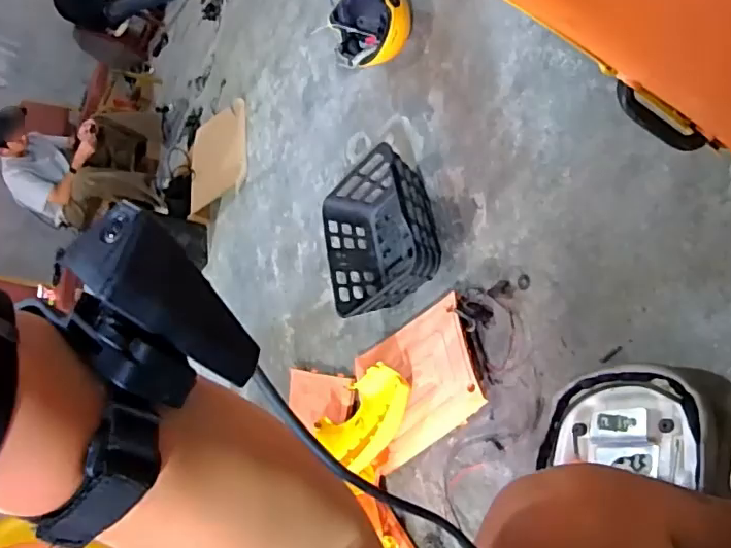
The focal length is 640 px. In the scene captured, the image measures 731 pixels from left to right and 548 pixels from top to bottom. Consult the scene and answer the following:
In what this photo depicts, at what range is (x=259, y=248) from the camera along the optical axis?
6.044ft

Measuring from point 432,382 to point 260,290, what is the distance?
79.4cm

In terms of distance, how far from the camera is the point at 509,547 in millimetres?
372

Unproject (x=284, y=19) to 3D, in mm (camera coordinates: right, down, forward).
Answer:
(-306, -912, 2160)

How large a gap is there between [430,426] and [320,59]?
1.20 meters

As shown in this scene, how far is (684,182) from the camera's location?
0.86 meters

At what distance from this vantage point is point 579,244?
1001 mm

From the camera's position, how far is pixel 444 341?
3.704ft

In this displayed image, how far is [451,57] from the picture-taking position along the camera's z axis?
1365 mm

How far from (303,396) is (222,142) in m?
1.15

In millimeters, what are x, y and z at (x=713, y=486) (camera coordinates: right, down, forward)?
(418, 281, 673)

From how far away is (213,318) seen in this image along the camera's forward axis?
0.657ft

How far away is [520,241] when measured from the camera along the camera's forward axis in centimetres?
110.1

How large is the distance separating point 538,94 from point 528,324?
43.7 centimetres

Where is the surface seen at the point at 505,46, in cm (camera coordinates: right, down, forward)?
(28.3, -46.1, 121.0)

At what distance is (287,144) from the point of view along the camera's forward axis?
1.87 metres
